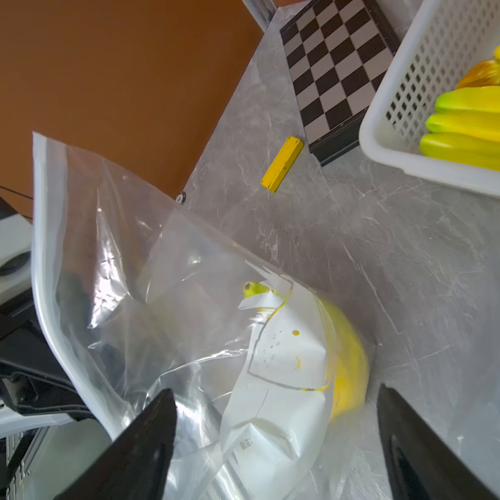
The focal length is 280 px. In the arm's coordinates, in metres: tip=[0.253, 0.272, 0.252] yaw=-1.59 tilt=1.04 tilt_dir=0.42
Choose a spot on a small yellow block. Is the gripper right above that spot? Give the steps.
Small yellow block: pixel (278, 169)
Spot straight below the gripper: (423, 391)
Gap right in the image ≈ -0.161 m
Gap up in the image ≈ 0.310 m
Image right, in the arm's axes = (cos(yaw), sin(yaw)) = (cos(-1.59), sin(-1.59)) = (-0.019, -1.000)
Image up, in the arm's axes = (-sin(yaw), cos(yaw)) = (1.000, -0.019)
Move = gap right · image right + gap up · image up = -0.161 · (-0.019, -1.000) + 0.310 · (1.000, -0.019) = (0.313, 0.155) m
New position = tip + move = (0.253, 0.272) + (0.313, 0.155) = (0.566, 0.427) m
Length of the move = √(0.313² + 0.155²) = 0.349 m
Lined up (within 0.02 m)? 0.349 ≥ 0.02, so no
